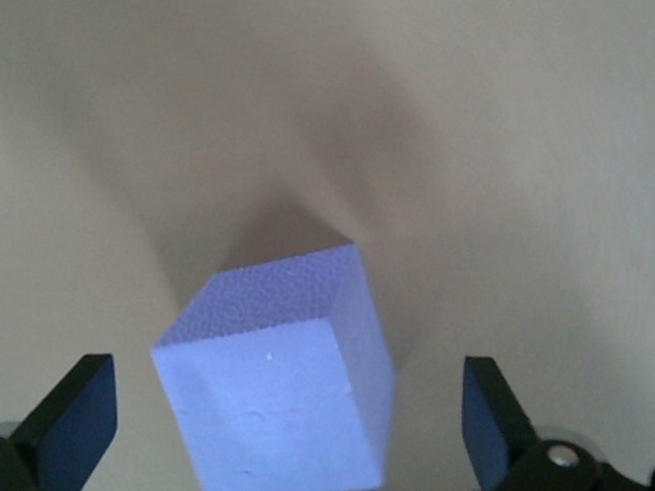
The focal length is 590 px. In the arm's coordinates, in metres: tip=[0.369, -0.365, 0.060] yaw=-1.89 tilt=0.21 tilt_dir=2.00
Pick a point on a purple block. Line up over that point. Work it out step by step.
Purple block: at (276, 366)
Spot straight below the gripper: (295, 372)
Offset right in the picture ≈ -0.006 m
Offset up in the picture ≈ 0.001 m
Picture right, in the arm's axes = (cos(yaw), sin(yaw)) = (cos(-1.89), sin(-1.89)) = (-0.314, -0.949)
Picture up, in the arm's axes = (-sin(yaw), cos(yaw)) = (0.949, -0.314)
Move = offset right × picture right + offset up × picture up = -0.006 × (-0.314, -0.949) + 0.001 × (0.949, -0.314) = (0.003, 0.005) m
New position = tip + move = (0.369, -0.365) + (0.003, 0.005) = (0.372, -0.360) m
Distance to move = √(0.003² + 0.005²) = 0.006 m
Lined up already (within 0.02 m)? 0.006 < 0.02, so yes
